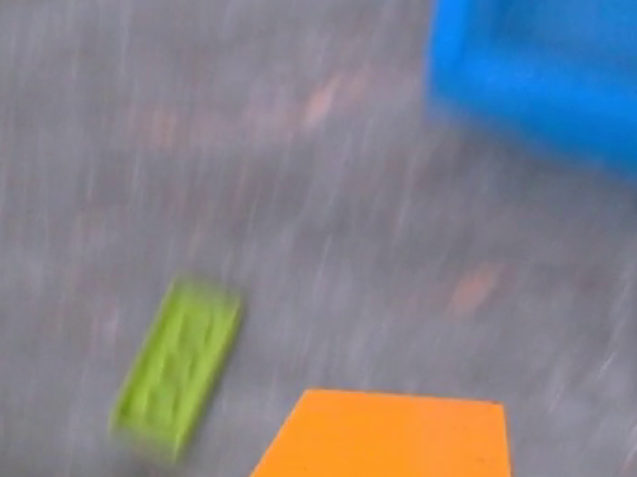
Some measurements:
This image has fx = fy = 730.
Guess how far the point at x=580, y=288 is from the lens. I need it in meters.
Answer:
0.291 m
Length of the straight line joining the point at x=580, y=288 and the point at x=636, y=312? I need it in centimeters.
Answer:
2.4 cm
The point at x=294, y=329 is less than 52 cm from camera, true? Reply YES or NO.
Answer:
YES
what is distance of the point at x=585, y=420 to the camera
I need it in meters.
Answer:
0.273 m
